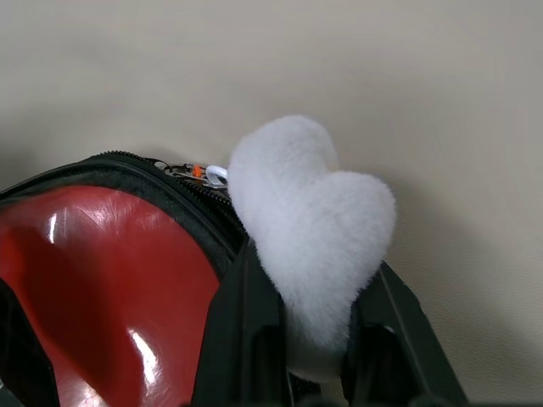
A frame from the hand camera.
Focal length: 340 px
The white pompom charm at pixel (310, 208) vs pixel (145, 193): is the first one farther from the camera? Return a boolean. false
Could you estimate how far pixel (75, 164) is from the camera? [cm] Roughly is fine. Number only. 13
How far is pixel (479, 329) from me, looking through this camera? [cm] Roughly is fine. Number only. 10
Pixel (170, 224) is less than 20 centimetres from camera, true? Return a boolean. true
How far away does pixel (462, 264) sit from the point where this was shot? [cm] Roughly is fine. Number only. 11
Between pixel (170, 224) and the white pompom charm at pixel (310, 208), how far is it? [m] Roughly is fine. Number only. 0.07
